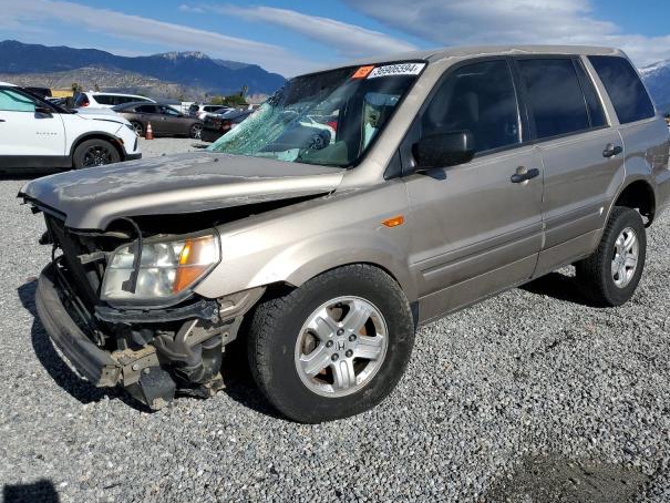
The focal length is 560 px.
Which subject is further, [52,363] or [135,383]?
[52,363]

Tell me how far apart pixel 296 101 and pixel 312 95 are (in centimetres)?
19

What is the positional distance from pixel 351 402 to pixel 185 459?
0.83m

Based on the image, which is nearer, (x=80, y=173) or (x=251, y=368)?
(x=251, y=368)

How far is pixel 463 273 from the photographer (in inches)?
125

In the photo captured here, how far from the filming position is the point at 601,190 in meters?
3.92

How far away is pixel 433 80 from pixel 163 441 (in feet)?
7.73

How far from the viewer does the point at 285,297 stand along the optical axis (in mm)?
2509

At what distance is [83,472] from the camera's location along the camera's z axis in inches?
97.4

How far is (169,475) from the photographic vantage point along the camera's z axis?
8.09ft

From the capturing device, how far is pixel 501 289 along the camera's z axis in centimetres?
351

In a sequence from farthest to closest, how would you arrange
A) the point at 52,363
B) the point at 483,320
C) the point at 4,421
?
the point at 483,320, the point at 52,363, the point at 4,421

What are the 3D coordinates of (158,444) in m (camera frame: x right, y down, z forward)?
(-0.85, 0.93, 2.69)

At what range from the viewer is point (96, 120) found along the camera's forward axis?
33.7 ft

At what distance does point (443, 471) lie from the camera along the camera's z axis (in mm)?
2466

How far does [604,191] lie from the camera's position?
3.94 m

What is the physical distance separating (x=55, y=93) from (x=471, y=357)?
63871mm

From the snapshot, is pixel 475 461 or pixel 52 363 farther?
pixel 52 363

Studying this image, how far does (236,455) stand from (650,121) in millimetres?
4007

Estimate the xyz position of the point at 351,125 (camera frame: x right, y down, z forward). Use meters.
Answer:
(0.09, -0.70, 3.07)

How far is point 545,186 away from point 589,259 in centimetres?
99

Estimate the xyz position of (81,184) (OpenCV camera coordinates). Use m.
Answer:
(-1.27, -0.34, 2.78)

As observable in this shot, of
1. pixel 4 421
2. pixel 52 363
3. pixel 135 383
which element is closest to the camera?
pixel 135 383
